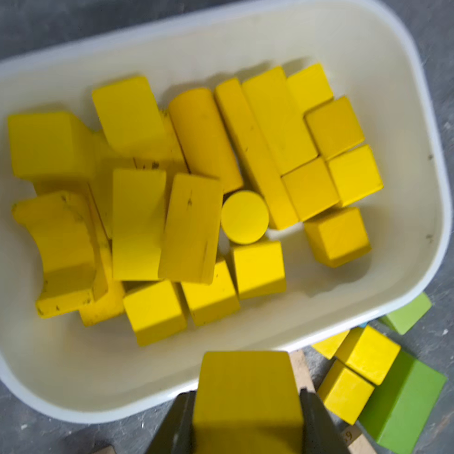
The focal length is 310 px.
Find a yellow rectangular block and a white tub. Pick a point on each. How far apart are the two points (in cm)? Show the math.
Yellow rectangular block: at (273, 104), depth ≈ 19.1 cm
White tub: at (81, 374), depth ≈ 16.7 cm
Offset in the image plane ≈ 18.1 cm
Depth offset = 19.1 − 16.7 = 2.4 cm
Distance = √(offset in the image plane² + depth offset²) = √(18.1² + 2.4²) = 18.3 cm
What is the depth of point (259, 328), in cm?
18.0
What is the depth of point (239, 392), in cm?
8.5
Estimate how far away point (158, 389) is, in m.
0.155
